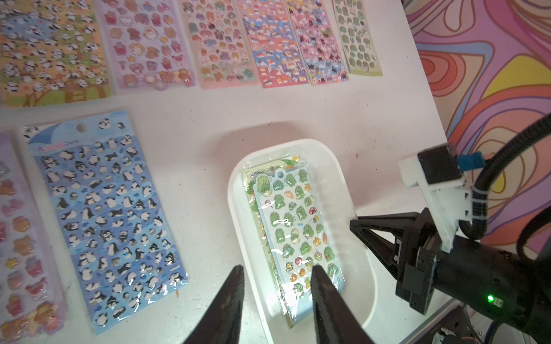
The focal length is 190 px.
Gripper needs to face the blue penguin sticker sheet at pixel (87,153). What's the shift across and up/down? A rough figure will do.
Answer: Shift it 22 centimeters left and 0 centimeters up.
How far ahead of the fingertips, along the gripper's axis, is the blue penguin sticker sheet at pixel (87,153)? A rough figure will do.
Answer: About 15 centimeters along the axis.
